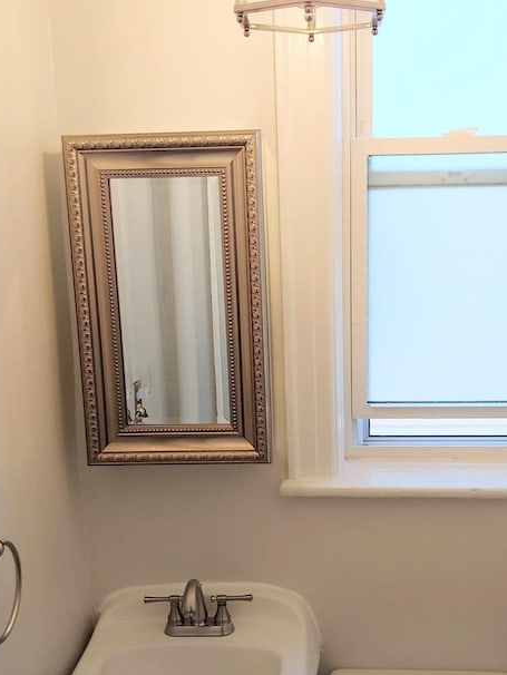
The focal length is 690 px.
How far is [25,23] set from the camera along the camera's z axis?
122cm

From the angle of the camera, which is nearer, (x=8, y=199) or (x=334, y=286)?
(x=8, y=199)

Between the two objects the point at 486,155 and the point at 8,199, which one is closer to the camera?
the point at 8,199

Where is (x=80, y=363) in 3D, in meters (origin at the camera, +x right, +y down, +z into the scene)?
(-0.33, 0.05, 1.33)

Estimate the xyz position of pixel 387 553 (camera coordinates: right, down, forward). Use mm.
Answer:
(278, 448, 1403)

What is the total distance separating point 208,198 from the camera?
1.27 m

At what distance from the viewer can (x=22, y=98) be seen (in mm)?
1200

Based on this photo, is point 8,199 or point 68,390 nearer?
point 8,199

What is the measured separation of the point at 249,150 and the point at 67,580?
35.2 inches

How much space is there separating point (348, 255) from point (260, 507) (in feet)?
1.84

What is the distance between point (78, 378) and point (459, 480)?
80cm

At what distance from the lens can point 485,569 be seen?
1384 mm

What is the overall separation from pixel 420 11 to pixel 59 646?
145 centimetres

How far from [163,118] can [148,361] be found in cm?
46

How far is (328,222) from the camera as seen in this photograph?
1322mm

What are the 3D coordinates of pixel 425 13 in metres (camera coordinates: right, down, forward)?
(0.35, -0.66, 1.42)

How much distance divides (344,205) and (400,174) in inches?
5.2

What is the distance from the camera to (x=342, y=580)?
1422 millimetres

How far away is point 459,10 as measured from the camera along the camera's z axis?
1.42 m

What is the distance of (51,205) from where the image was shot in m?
1.31

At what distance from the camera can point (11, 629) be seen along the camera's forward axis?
1018 millimetres
